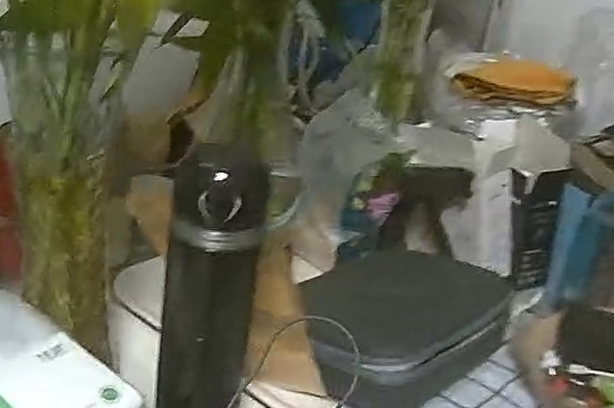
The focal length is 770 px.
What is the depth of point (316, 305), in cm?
67.2
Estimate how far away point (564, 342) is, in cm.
75.8
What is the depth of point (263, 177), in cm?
48.3
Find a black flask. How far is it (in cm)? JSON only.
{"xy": [218, 219], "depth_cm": 47.5}
